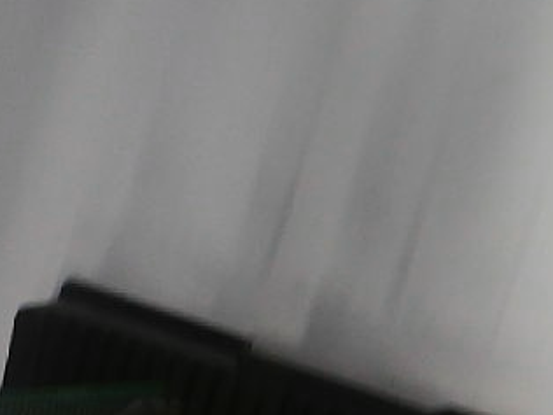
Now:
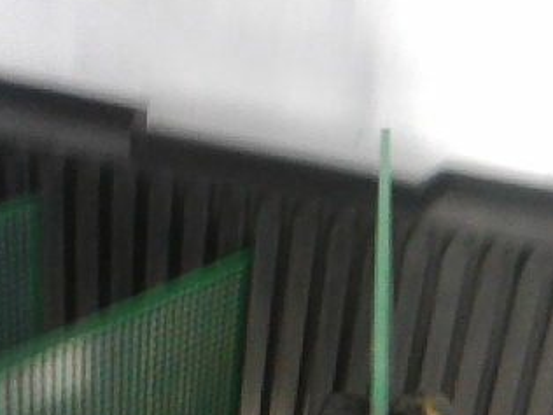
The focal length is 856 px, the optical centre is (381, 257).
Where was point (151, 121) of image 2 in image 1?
[253, 350]
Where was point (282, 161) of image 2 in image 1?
[335, 387]
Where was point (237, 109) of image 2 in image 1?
[312, 351]
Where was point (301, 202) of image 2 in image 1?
[342, 411]
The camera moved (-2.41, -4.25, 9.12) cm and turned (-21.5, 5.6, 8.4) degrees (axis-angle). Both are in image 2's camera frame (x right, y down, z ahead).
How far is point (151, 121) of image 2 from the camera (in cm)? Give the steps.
Match in image 1: (253, 350)
Lens distortion: small
With the camera's turn undone = (253, 350) rotated by (21.5, -5.6, -8.4) degrees = (152, 48)
Shift in y = 48 - 121 = -73 px
Pixels from centre = 48 - 257 = -209 px
Depth = (focal length · move down - pixels from centre · move ahead) / shift = (856 · (-4.25) - (-209) · 9.12) / (-73) = (-3638 - (-1906.08)) / (-73) = -1731.92 / (-73) = 23.7 cm
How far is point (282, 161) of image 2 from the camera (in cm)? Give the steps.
Match in image 1: (335, 387)
Lens distortion: small
With the camera's turn undone = (335, 387) rotated by (21.5, -5.6, -8.4) degrees = (244, 74)
Shift in y = 74 - 161 = -87 px
Pixels from centre = 74 - 257 = -183 px
Depth = (focal length · move down - pixels from centre · move ahead) / shift = (856 · (-4.25) - (-183) · 9.12) / (-87) = (-3638 - (-1668.96)) / (-87) = -1969.04 / (-87) = 22.6 cm
